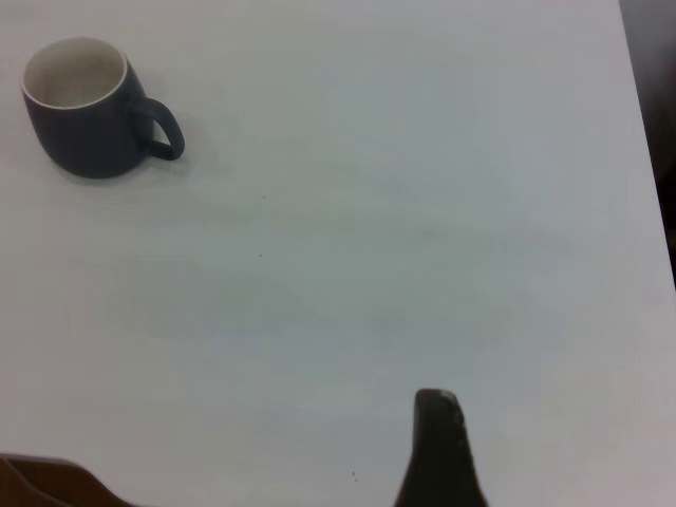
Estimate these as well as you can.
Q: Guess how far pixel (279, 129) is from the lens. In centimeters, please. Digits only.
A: 58.8
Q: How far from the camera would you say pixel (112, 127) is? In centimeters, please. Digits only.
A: 50.5
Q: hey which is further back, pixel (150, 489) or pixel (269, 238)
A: pixel (269, 238)
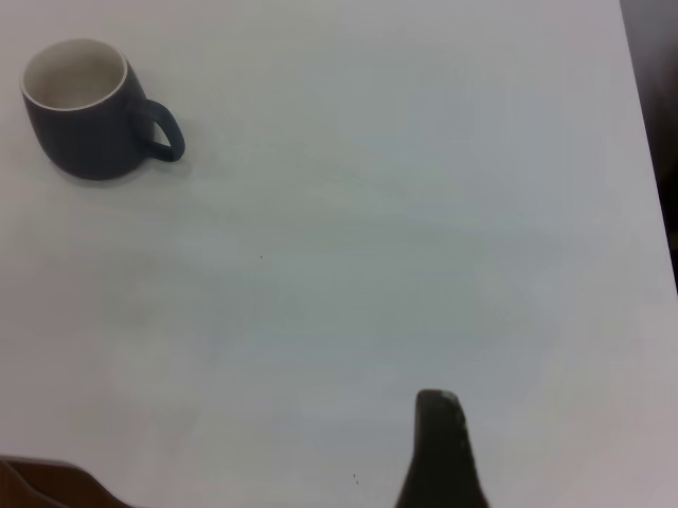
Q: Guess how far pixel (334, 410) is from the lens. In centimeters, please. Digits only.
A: 46.9
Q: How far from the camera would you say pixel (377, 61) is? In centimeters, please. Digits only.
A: 63.2
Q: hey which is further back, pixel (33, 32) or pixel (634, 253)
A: pixel (33, 32)
